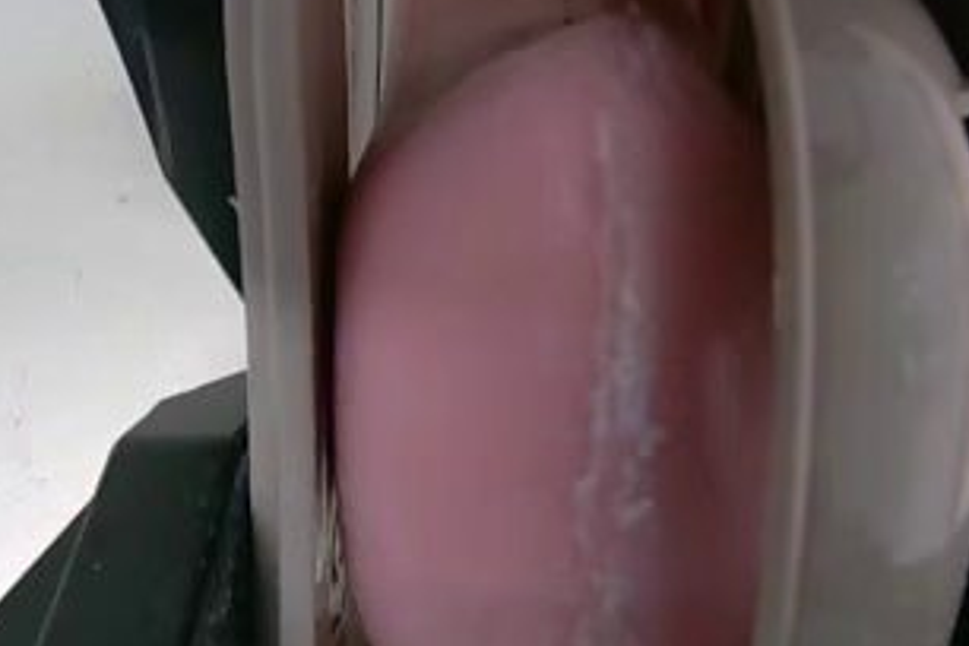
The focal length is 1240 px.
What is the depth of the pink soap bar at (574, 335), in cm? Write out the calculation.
Real size: about 2.1 cm
Edges: (337, 335), (767, 335)
Size in pixels = 767 - 337 = 430 px
Distance from the camera = focal length * real size / size in pixels = 1240 * 2.1 / 430 = 6.1 cm
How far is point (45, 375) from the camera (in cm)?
14.1
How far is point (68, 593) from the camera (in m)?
0.063
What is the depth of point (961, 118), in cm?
6.2
